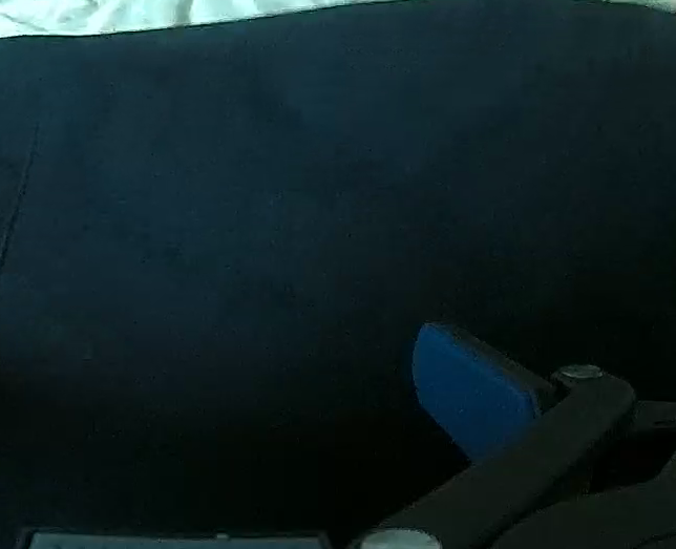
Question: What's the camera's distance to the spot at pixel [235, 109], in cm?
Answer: 20.2 cm

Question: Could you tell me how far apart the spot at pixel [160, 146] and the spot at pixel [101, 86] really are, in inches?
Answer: 1.2 in

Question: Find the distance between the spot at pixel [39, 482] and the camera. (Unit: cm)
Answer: 13.0 cm

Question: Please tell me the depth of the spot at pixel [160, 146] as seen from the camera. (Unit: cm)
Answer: 19.0 cm

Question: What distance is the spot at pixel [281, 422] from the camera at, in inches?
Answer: 5.8 in

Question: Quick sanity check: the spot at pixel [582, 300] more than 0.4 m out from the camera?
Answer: No

